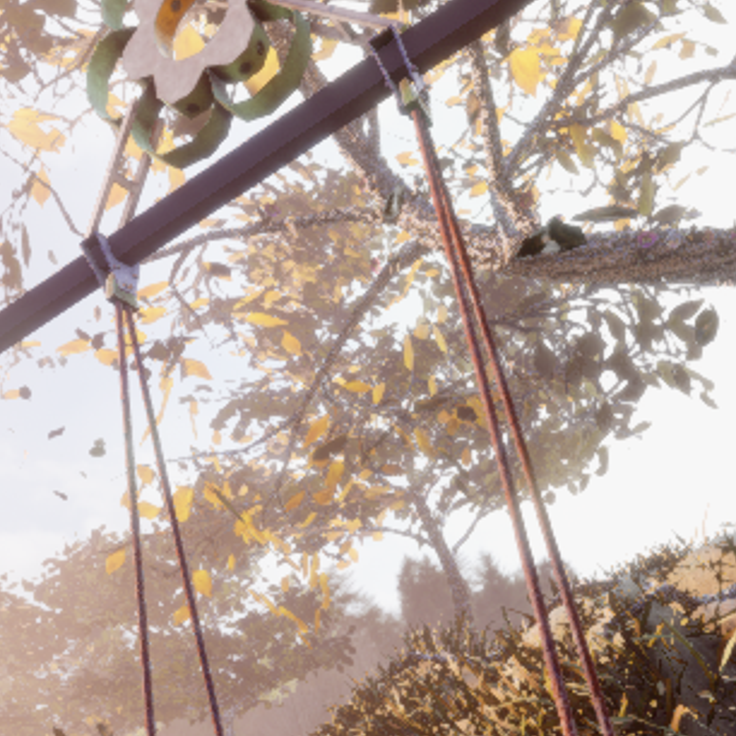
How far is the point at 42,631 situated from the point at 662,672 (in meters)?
49.8

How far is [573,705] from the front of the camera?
8.47 meters

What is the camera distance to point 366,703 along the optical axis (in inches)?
763

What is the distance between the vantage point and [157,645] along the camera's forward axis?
148 ft

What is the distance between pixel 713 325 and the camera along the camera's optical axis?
4780 mm

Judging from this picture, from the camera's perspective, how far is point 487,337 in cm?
239

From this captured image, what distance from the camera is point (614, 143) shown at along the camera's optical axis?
21.6m

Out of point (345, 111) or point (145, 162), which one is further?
point (145, 162)

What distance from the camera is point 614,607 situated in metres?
8.19

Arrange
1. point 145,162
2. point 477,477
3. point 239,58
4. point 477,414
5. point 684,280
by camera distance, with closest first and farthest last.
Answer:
point 239,58 → point 145,162 → point 684,280 → point 477,414 → point 477,477

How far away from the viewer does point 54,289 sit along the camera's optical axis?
3.36 metres

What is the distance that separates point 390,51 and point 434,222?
42.3 ft

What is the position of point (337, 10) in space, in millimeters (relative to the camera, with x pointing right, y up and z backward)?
(-113, 1252, -2959)

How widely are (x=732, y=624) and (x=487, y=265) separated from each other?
321 inches

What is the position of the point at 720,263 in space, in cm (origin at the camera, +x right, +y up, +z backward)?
(628, 175, -1425)

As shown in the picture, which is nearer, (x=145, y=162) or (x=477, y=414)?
(x=145, y=162)

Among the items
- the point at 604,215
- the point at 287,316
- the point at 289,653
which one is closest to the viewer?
the point at 604,215

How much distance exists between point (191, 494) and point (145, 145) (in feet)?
54.6

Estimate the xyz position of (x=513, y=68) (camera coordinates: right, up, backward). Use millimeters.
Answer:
(3413, 6895, -19395)

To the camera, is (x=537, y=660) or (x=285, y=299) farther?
(x=285, y=299)

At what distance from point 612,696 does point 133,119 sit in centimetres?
757

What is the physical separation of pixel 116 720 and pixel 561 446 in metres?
32.8

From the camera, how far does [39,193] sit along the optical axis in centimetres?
1944
